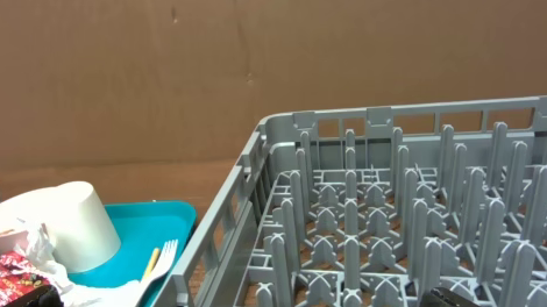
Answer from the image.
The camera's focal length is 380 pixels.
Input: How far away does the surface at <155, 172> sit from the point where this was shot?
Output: It's roughly 635 millimeters from the lens.
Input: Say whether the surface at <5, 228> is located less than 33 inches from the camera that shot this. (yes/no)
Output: yes
